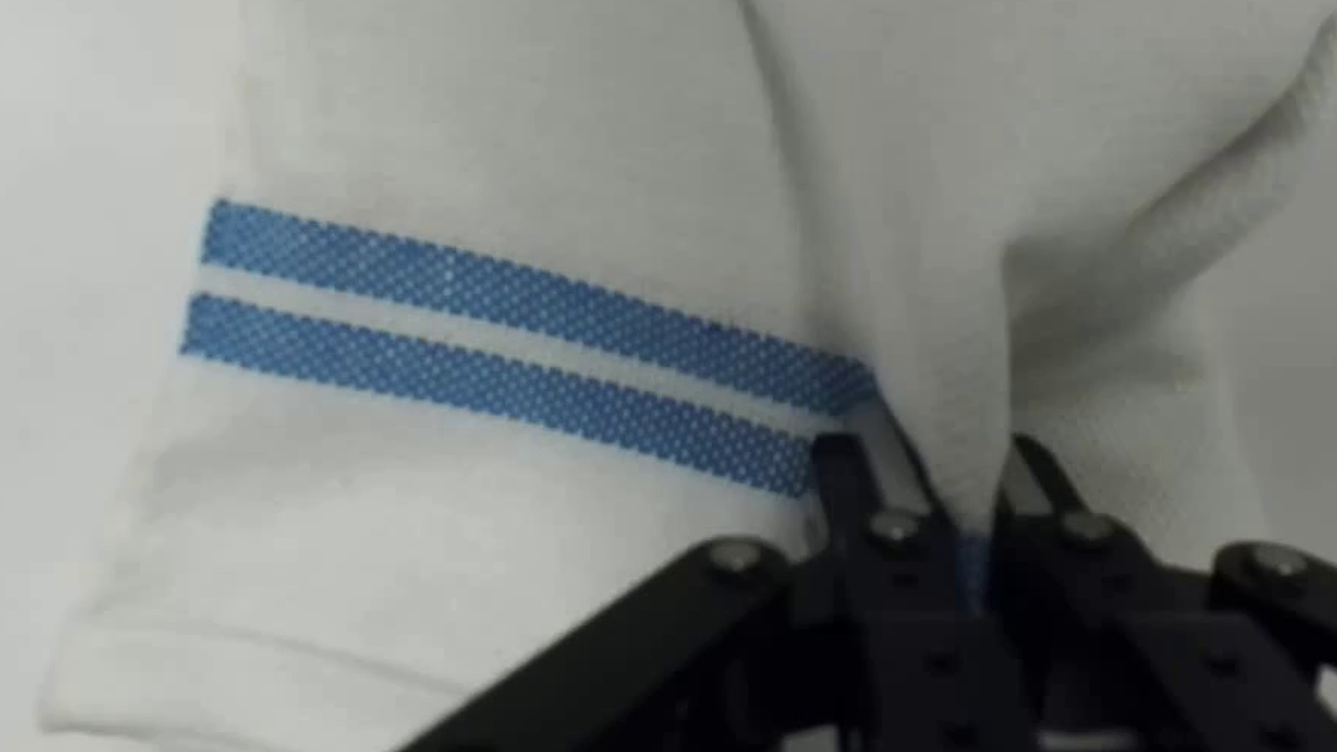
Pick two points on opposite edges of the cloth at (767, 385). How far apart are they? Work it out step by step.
Physical span ~ 17.1 cm
Edge pixels: (191, 305), (1232, 451)
Span in pixels = sqrt((1232 - 191)**2 + (451 - 305)**2) = 1051 px
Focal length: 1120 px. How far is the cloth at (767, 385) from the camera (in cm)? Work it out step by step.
Depth = focal length * physical span / span in pixels = 1120 * 17.1 / 1051 = 18.2 cm
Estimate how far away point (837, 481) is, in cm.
15.0
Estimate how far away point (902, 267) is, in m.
0.154
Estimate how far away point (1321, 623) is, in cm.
11.3
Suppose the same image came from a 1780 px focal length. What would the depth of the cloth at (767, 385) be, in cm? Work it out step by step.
Depth = focal length * physical span / span in pixels = 1780 * 17.1 / 1051 = 29.0 cm
